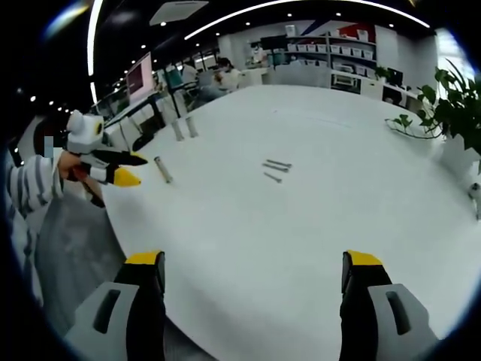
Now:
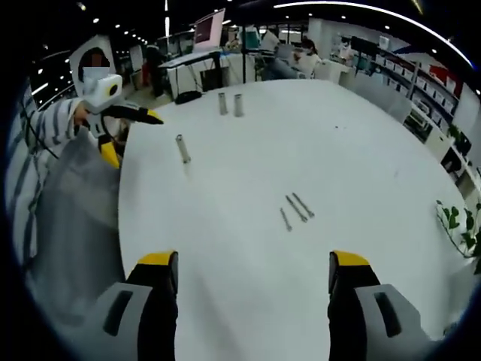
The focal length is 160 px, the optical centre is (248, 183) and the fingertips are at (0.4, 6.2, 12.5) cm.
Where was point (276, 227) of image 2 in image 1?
[267, 184]
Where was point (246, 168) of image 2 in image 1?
[221, 163]
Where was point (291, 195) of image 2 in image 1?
[267, 161]
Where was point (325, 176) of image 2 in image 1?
[285, 141]
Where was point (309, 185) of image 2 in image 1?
[276, 150]
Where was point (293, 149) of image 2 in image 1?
[250, 137]
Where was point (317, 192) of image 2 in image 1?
[285, 152]
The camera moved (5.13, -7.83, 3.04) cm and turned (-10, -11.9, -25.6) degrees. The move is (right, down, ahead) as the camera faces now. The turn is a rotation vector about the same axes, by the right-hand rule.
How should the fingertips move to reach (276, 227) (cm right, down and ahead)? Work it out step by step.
Same point in image 1: (267, 184)
Lens distortion: small
With the camera's turn undone = (267, 184) rotated by (10, 11.9, 25.6) degrees = (305, 172)
Shift in y = 172 - 227 = -55 px
Pixels from centre = 172 - 183 = -11 px
Depth = (focal length * move down - pixels from centre * move ahead) / shift = (160 * (-7.83) - (-11) * 3.04) / (-55) = (-1252.8 - (-33.44)) / (-55) = -1219.36 / (-55) = 22.2 cm
Right of the camera ~ 4.1 cm
Down from the camera ~ 6.3 cm
Offset = (right, down, depth) - fingertips = (4.1, 6.3, 22.2) - (0.4, 6.2, 12.5) = (3.7, 0.1, 9.7) cm
Would the fingertips close on that exact spot? no
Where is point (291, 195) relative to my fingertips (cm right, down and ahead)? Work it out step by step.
Same point in image 1: (267, 161)
Lens distortion: small
With the camera's turn undone = (267, 161) rotated by (10, 11.9, 25.6) degrees = (317, 150)
Shift in y = 150 - 195 = -45 px
Pixels from centre = 150 - 183 = -33 px
Depth = (focal length * move down - pixels from centre * move ahead) / shift = (160 * (-7.83) - (-33) * 3.04) / (-45) = (-1252.8 - (-100.32)) / (-45) = -1152.48 / (-45) = 25.6 cm
Right of the camera ~ 7.2 cm
Down from the camera ~ 2.0 cm
Offset = (right, down, depth) - fingertips = (7.2, 2.0, 25.6) - (0.4, 6.2, 12.5) = (6.8, -4.2, 13.1) cm
Would the fingertips close on that exact spot? no
